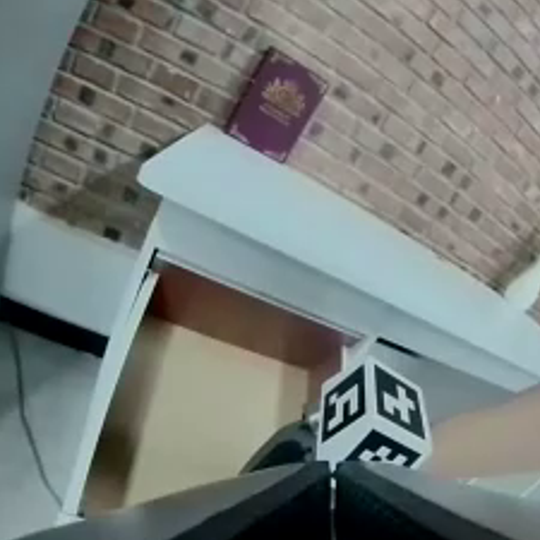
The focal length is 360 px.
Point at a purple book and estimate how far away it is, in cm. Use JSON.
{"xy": [279, 106], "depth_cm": 77.0}
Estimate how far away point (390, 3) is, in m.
0.737
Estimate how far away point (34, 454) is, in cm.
64.2
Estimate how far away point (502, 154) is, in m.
1.003
